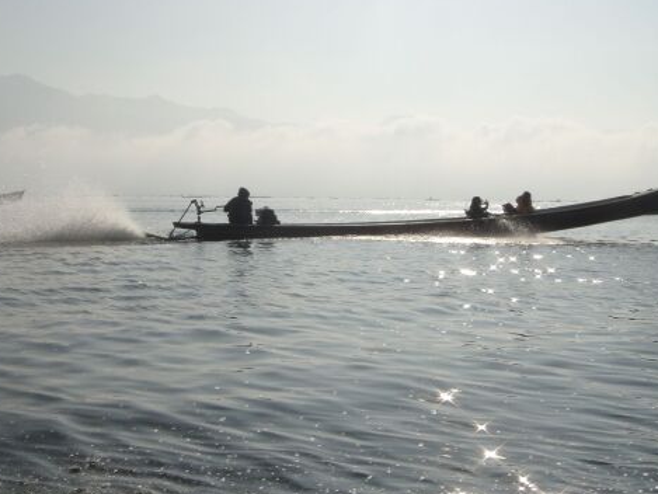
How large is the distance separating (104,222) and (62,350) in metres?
25.5

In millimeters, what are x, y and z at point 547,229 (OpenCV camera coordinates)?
(9984, -797, 33781)

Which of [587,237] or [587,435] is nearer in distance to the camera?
[587,435]

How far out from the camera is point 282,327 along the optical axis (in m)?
11.6

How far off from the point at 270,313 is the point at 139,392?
585cm

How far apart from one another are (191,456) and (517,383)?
3.89m

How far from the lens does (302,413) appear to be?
6.67 meters

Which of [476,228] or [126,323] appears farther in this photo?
[476,228]

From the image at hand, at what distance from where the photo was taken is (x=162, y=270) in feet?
68.2

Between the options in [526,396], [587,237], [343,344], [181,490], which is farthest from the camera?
[587,237]

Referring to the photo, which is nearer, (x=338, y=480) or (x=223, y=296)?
(x=338, y=480)

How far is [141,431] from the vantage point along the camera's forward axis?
6.03m

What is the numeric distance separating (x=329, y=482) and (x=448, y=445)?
1252 mm

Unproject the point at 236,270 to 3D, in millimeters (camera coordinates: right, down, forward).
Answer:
(-2599, 651, 20898)

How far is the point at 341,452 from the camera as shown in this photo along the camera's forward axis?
5542mm

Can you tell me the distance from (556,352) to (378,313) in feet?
13.6

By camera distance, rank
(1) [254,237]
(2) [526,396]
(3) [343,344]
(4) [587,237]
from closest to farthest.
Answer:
(2) [526,396], (3) [343,344], (1) [254,237], (4) [587,237]

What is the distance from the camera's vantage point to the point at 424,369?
8.58 metres

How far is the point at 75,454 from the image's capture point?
5437 mm

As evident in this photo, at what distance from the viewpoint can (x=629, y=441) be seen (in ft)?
19.3

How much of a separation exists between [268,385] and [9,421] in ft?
8.29

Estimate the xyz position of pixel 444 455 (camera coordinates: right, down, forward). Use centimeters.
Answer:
(86, 155, 553)

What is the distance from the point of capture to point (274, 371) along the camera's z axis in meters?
8.43
